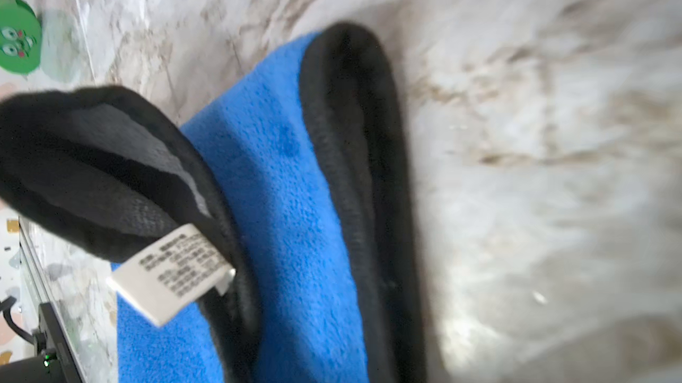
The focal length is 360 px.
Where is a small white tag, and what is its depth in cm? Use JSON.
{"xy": [178, 267], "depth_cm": 8.7}
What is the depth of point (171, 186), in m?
0.103
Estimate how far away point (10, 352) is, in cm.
60.9
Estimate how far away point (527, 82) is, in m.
0.069
